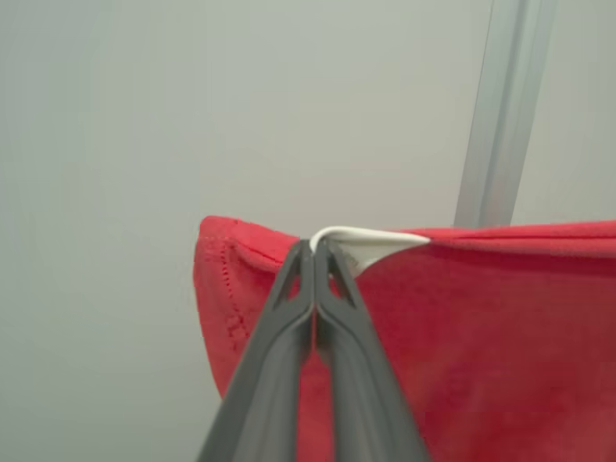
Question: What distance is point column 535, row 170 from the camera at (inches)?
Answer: 15.3 in

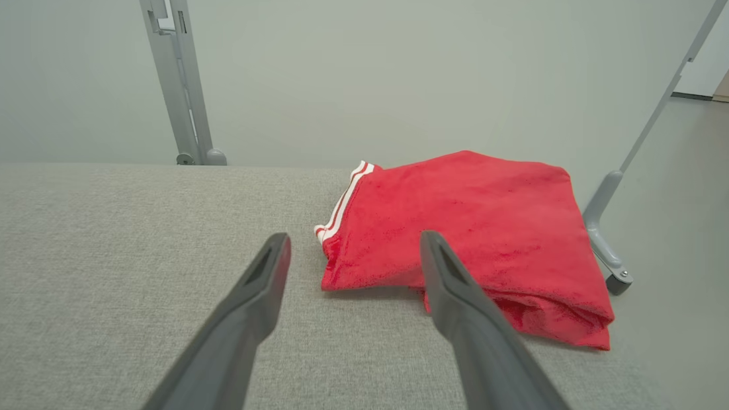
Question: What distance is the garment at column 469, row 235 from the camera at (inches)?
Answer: 9.6 in

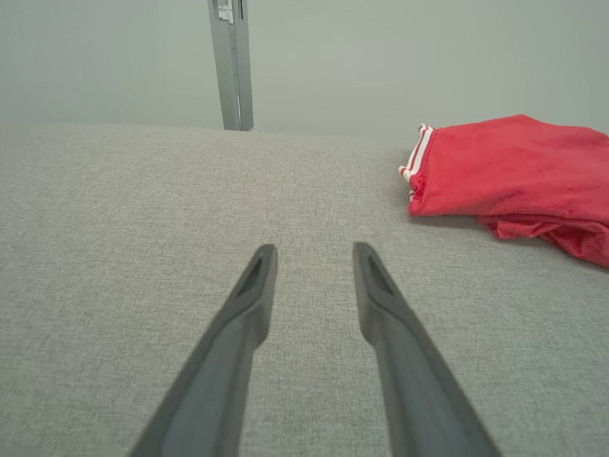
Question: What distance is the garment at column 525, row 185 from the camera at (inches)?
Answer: 10.2 in

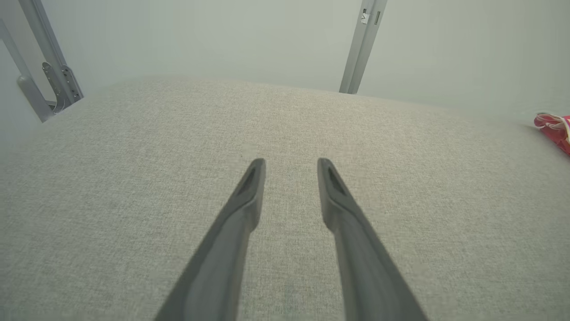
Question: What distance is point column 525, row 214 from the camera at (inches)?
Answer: 9.0 in

